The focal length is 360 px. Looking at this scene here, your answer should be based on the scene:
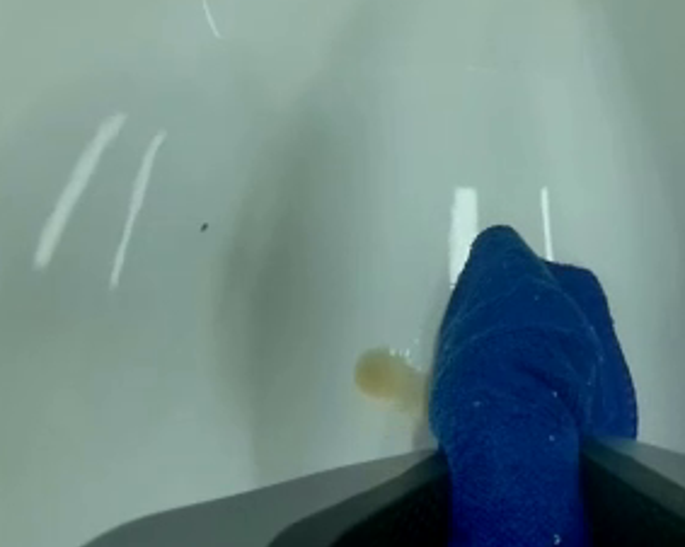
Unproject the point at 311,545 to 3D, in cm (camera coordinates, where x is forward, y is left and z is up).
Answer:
(5.5, 0.8, -4.4)

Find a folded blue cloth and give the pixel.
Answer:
[526,451]

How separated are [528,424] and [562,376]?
17 millimetres

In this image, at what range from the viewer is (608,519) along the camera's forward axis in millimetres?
57

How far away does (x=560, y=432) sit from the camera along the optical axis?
0.232ft

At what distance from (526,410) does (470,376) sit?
0.057 ft

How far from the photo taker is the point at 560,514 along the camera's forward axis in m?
0.062

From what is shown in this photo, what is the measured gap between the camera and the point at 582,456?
2.68 inches

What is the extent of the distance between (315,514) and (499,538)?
0.130 ft

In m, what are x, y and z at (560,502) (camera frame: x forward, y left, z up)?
(0.064, -0.044, -0.053)

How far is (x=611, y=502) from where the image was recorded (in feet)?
0.184

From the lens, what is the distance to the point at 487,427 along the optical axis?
7.6cm

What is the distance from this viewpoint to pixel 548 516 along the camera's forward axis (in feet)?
0.204

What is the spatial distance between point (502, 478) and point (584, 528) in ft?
0.084

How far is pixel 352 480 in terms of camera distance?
7.6 cm
